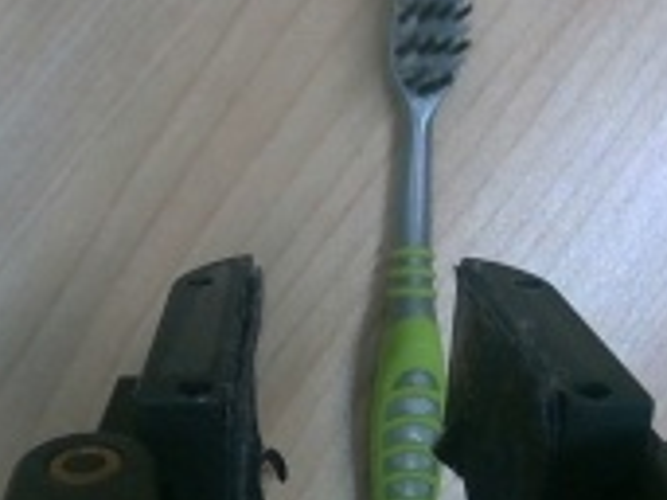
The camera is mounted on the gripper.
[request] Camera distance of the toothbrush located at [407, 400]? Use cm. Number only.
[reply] 14.9
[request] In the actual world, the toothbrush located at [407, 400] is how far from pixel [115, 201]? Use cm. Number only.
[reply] 6.3
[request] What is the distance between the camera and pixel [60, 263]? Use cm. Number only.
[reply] 15.1
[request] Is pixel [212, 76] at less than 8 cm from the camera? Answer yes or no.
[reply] no
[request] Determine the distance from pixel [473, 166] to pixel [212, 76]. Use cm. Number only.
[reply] 5.1
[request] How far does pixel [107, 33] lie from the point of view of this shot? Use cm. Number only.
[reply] 15.4
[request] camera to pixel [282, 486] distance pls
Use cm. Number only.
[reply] 15.4
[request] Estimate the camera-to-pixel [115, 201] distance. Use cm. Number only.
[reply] 15.2
